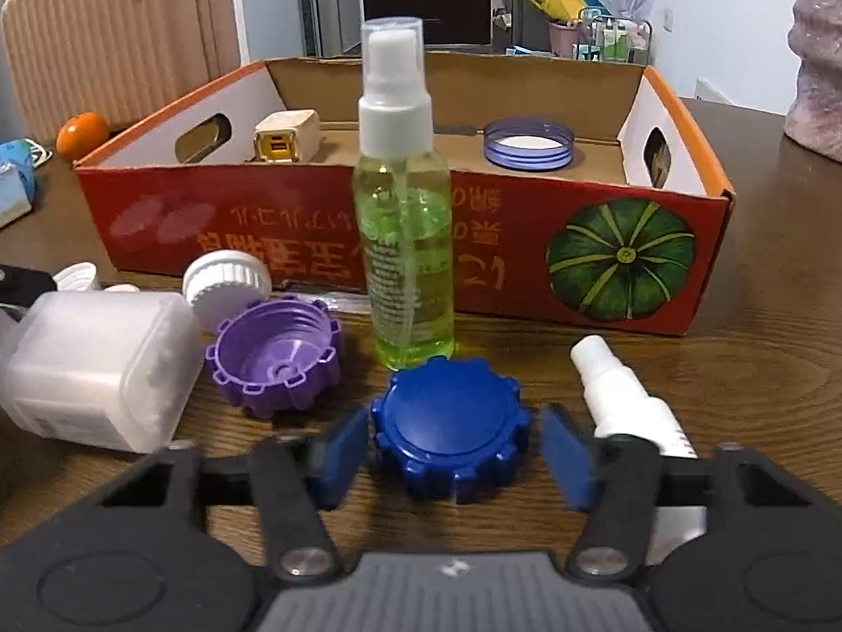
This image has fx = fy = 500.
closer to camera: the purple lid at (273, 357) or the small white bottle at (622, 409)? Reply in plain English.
Measured from the camera, the closer of the purple lid at (273, 357) and the small white bottle at (622, 409) is the small white bottle.
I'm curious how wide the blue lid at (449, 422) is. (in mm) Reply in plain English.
The span of the blue lid at (449, 422) from edge to edge is 49mm.
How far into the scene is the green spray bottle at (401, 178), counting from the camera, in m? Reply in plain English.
Looking through the camera, the green spray bottle at (401, 178) is about 0.150m away.
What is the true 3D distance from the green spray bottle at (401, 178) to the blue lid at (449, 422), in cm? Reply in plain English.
A straight line from the green spray bottle at (401, 178) to the blue lid at (449, 422) would be 7.9cm long.
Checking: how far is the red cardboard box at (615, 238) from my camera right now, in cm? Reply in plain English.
The camera sees the red cardboard box at (615, 238) at a depth of 18.5cm.
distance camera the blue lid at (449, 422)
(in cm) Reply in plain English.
The distance from the camera to the blue lid at (449, 422) is 16.0cm.
